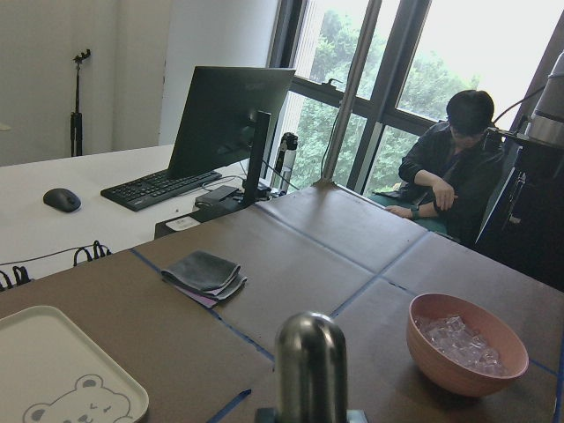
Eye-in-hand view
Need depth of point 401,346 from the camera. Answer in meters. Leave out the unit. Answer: 0.76
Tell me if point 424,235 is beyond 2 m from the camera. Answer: No
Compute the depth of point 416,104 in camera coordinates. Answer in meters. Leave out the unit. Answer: 2.61
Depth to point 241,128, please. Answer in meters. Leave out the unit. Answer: 1.26
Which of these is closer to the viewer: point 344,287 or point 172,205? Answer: point 344,287
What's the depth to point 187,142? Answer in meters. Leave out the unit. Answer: 1.07
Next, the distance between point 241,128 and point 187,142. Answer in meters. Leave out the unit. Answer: 0.24
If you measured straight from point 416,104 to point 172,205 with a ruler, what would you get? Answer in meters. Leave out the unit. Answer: 1.91
